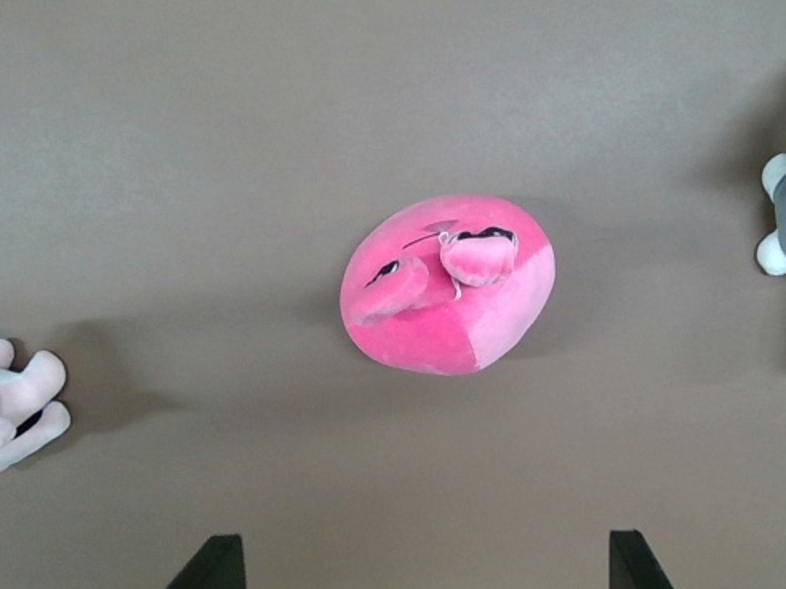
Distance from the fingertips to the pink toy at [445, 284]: 294 mm.
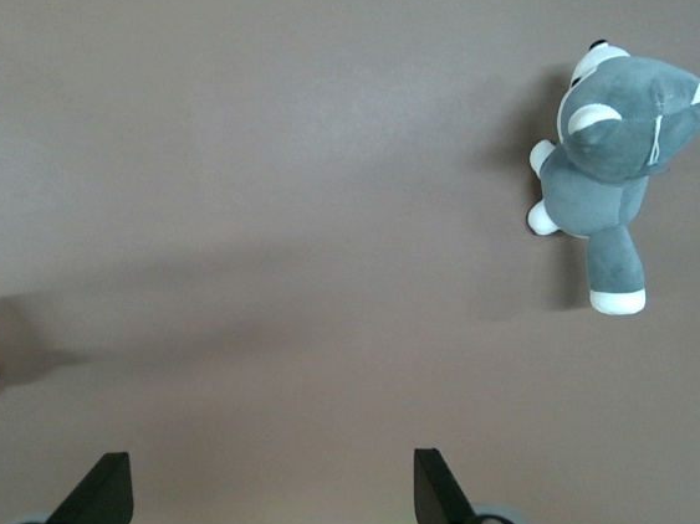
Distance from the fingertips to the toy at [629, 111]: 444 mm.
